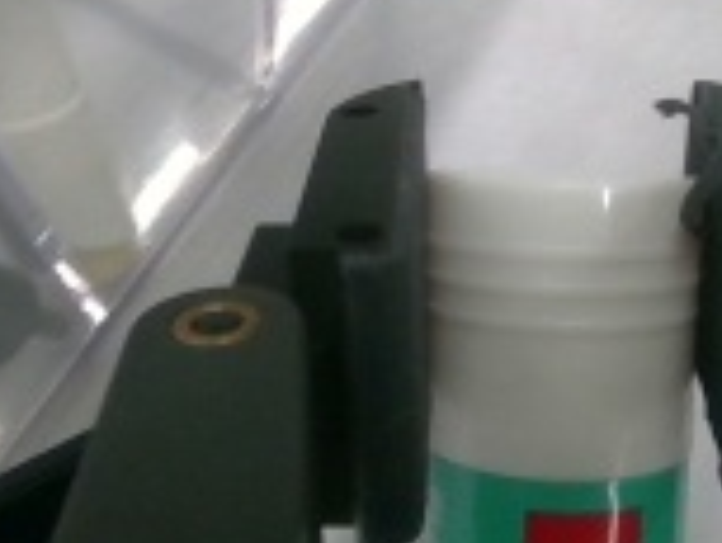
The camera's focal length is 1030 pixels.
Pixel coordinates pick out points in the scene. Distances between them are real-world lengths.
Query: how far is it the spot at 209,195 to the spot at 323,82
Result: about 2.6cm
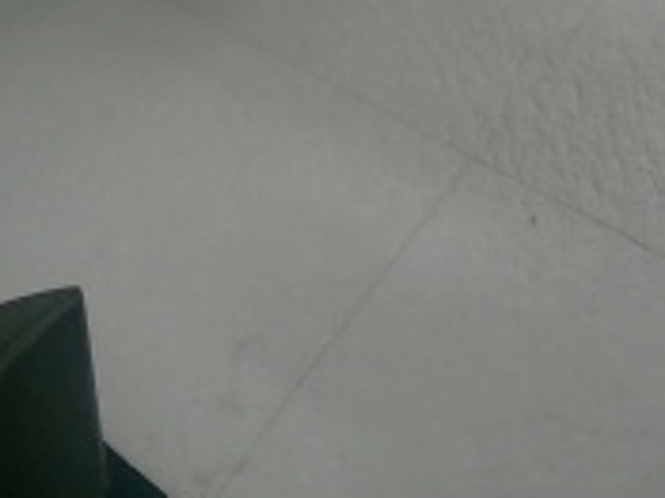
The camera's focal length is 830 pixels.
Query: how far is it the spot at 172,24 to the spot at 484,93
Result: about 10.3cm
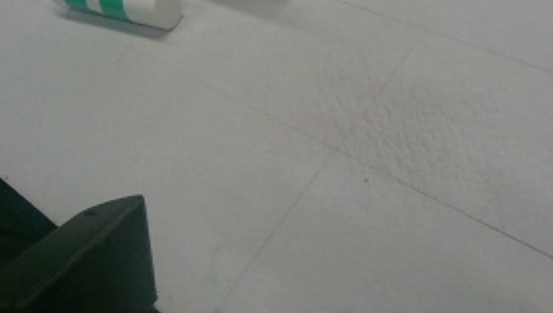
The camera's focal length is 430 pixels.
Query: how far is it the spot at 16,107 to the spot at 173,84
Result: about 10.5cm
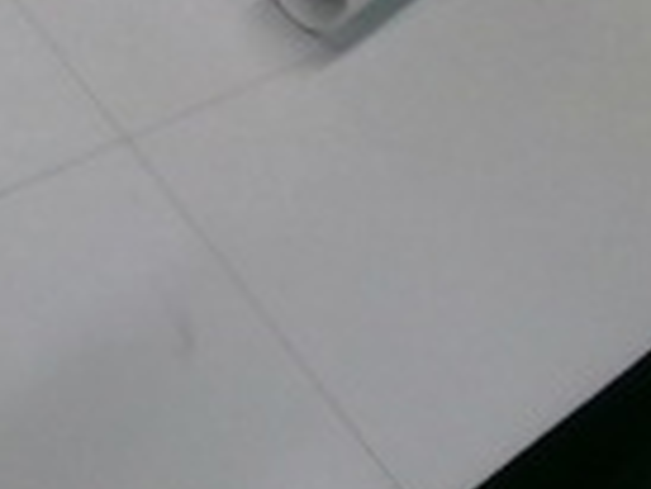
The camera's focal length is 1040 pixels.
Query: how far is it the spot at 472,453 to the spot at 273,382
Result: about 4.6cm
